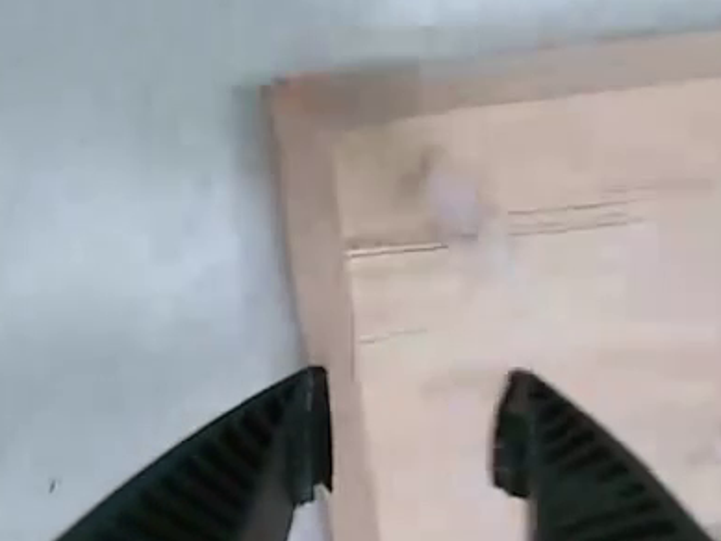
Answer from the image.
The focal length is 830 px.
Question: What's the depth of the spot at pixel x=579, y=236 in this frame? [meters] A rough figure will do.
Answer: 0.18 m

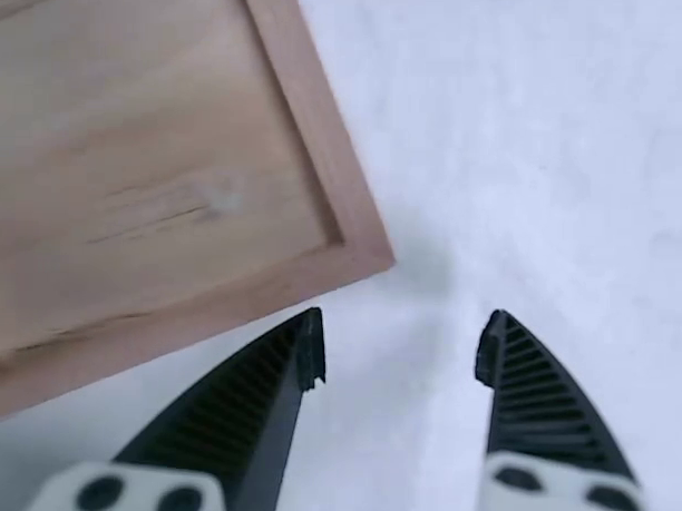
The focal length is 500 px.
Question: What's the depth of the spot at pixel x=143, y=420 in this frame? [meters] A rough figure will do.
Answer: 0.16 m

